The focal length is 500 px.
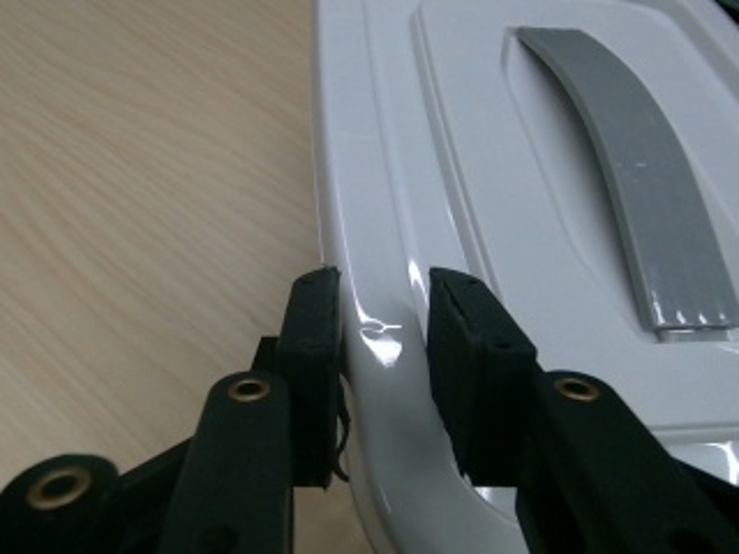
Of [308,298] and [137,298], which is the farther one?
[137,298]

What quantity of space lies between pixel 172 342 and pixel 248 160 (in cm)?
12.7

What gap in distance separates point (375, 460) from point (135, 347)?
17.4 cm

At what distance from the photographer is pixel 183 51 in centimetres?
34.5

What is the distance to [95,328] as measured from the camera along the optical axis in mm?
227

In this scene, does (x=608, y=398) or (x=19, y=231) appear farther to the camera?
(x=19, y=231)

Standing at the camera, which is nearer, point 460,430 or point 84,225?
point 460,430

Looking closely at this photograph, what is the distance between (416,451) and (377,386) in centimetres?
1.4

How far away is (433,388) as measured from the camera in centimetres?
9.8

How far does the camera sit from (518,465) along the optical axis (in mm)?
78

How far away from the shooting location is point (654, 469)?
0.057m

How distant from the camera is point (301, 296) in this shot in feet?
0.304

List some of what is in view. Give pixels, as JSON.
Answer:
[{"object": "grey strip handle", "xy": [631, 197]}]

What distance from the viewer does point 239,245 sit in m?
0.269

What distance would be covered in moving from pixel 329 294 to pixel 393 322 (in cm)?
2.1

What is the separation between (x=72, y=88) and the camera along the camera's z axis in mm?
303

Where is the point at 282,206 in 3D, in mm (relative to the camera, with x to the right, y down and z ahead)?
(-51, -41, 290)

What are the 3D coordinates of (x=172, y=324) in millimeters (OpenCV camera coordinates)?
(-95, 23, 236)
